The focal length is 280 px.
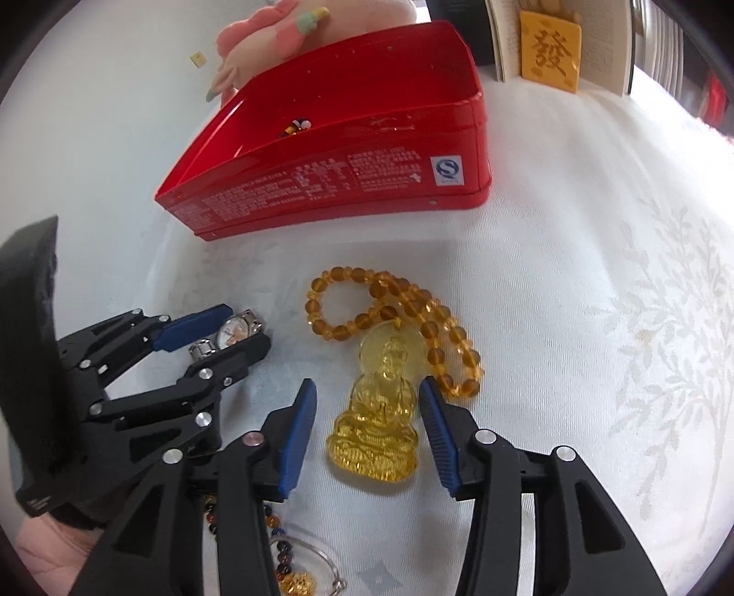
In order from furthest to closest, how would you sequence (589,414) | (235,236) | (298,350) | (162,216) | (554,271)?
(162,216) > (235,236) > (298,350) > (554,271) > (589,414)

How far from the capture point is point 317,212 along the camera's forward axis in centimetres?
17.2

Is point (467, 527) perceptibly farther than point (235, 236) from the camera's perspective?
No

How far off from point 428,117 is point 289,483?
141 millimetres

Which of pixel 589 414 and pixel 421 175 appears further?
pixel 421 175

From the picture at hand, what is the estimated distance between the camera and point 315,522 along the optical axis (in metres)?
0.110

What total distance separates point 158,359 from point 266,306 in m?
0.132

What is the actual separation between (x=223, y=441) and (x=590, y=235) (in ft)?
0.804

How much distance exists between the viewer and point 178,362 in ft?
0.600

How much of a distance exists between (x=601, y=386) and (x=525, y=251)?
0.252ft

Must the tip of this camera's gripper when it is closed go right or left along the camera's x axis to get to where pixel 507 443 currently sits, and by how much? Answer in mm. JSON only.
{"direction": "right", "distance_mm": 41}

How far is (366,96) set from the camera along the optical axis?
0.241 meters

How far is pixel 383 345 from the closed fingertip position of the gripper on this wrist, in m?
0.022

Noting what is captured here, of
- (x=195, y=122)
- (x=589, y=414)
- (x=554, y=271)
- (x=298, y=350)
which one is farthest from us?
(x=195, y=122)

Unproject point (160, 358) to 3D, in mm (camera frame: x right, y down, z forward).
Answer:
(-178, 40, 194)

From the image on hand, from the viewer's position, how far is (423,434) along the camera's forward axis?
0.112 meters

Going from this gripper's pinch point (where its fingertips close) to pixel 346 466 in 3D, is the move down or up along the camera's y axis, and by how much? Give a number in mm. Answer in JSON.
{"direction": "down", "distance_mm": 34}

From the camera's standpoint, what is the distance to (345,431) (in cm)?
12.4

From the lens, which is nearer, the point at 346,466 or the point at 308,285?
the point at 346,466

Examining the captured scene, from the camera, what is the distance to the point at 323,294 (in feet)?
0.514

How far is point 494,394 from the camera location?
4.24 inches

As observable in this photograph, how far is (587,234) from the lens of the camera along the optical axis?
11.4cm

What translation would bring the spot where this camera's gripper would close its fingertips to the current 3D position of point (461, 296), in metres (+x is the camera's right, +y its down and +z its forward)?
(0.044, -0.044, 0.000)

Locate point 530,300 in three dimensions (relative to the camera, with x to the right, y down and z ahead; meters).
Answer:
(0.077, -0.005, 0.116)

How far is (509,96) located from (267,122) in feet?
0.945

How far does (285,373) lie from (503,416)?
11.1 centimetres

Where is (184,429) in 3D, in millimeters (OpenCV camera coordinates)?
(-73, 47, 89)
